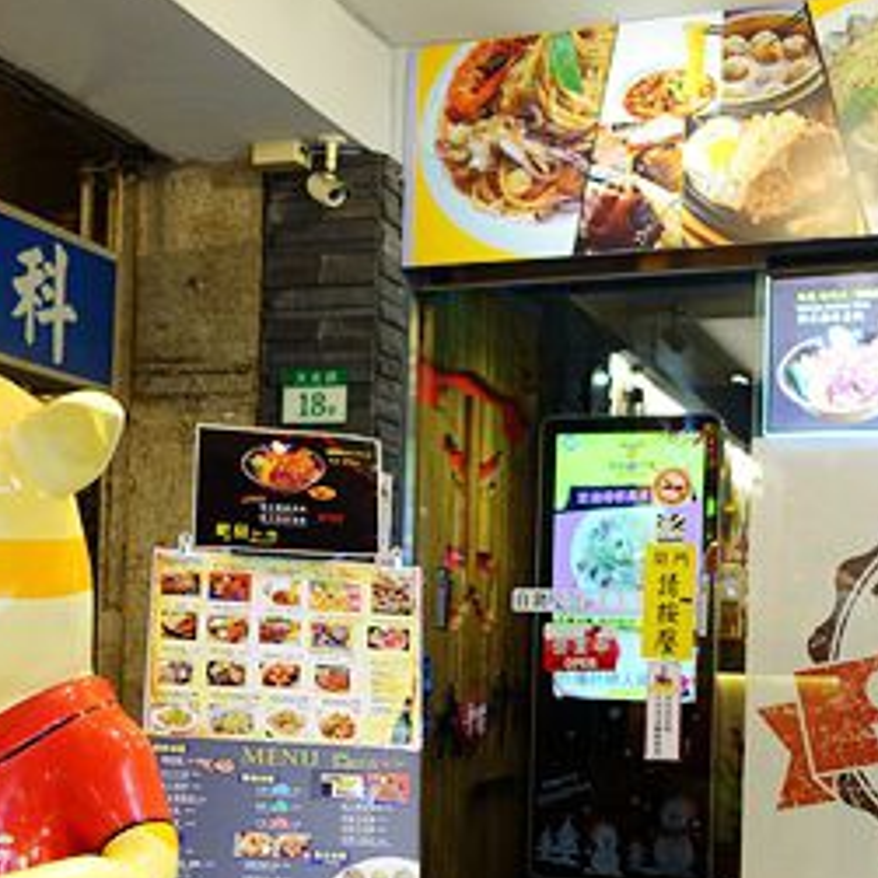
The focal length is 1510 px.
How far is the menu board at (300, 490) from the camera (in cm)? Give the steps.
Edges: (194, 487), (385, 496)
Real size ≈ 30.6 cm
Apparent size = √((385 − 194)² + (496 − 487)²) = 191 px
Depth = focal length × real size ÷ apparent size = 1510 × 30.6 ÷ 191 = 241.9 cm
